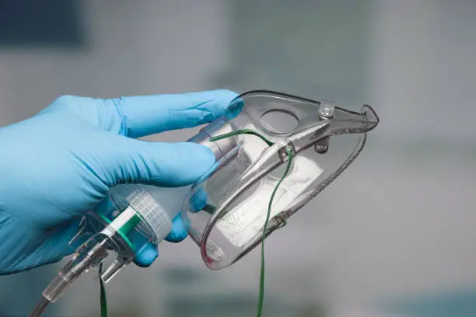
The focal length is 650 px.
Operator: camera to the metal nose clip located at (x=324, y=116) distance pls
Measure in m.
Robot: I'd say 0.357m.
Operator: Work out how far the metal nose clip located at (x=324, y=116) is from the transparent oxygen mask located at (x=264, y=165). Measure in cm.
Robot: Close to 4.8cm.
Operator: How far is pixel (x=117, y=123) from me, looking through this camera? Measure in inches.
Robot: Estimated at 15.6in.
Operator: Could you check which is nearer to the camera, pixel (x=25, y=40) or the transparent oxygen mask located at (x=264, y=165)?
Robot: The transparent oxygen mask located at (x=264, y=165), by the look of it.
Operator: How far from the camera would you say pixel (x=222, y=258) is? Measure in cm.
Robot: Depth: 37.0cm.
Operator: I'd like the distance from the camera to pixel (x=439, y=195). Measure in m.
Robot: I'd estimate 0.489m.
